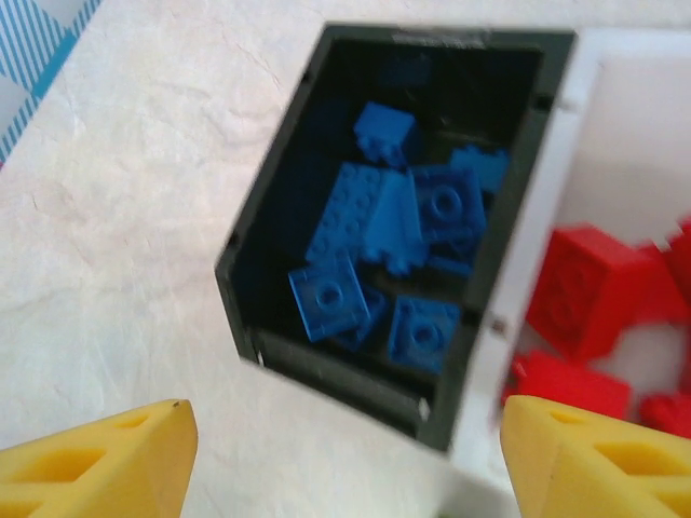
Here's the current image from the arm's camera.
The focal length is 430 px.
**Question:** I'm trying to aim at the white bin seen at (638, 97) — tell me the sideways and up/down shift.
**Answer:** Right by 5.6 inches; up by 2.1 inches.

**Question:** tcp to the white bin seen at (638, 97) along the approach axis, how far
**Answer:** 6.0 inches.

